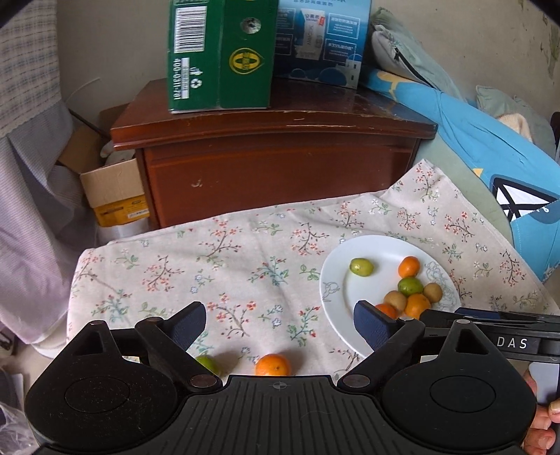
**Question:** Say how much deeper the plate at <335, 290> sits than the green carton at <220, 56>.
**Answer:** 0.082 m.

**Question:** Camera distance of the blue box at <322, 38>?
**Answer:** 0.408 m.

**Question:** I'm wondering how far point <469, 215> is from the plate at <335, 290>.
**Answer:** 0.254 m.

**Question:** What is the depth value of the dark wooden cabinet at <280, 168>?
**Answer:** 0.354 m.

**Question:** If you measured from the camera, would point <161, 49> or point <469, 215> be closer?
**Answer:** Point <469, 215>.

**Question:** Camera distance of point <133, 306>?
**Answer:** 0.265 m.

